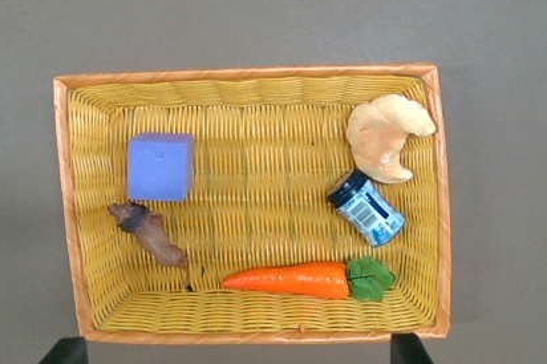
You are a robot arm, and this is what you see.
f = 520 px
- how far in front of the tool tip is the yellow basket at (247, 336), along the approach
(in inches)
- 14.1 inches.
